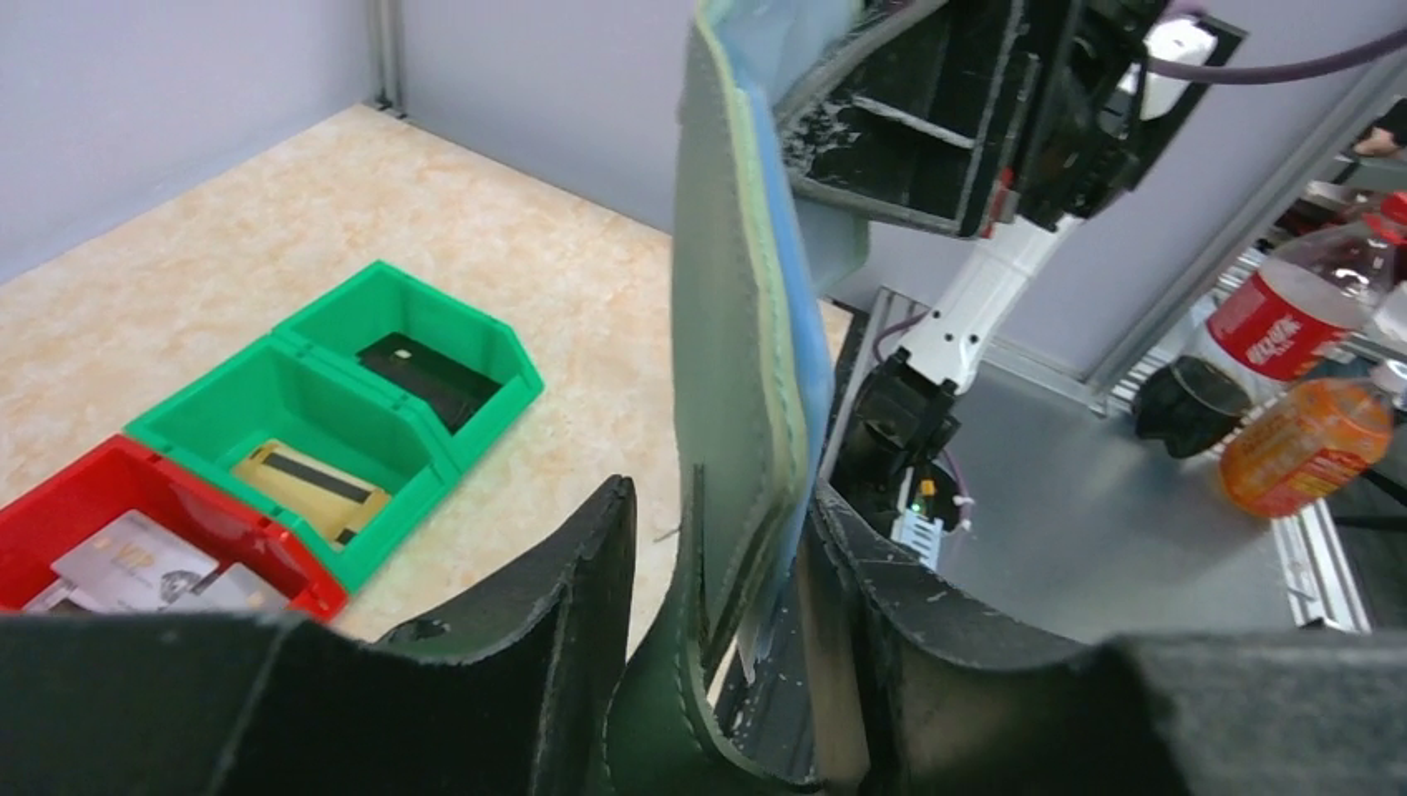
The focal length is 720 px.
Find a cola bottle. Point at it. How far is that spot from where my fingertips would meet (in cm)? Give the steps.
Where the fingertips would meet: at (715, 491), depth ≈ 14.9 cm
Cola bottle: at (1306, 299), depth ≈ 68.9 cm
Ahead = object depth − fingertip depth = 68.9 − 14.9 = 54.0 cm
Right of the fingertips ≈ 57.5 cm
Down from the fingertips ≈ -11.5 cm
Straight-line distance = √(ahead² + right² + down²) = √(54.0² + 57.5² + (-11.5)²) = 79.7 cm
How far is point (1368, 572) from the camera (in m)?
2.031
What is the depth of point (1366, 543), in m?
2.122
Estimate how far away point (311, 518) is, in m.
0.527
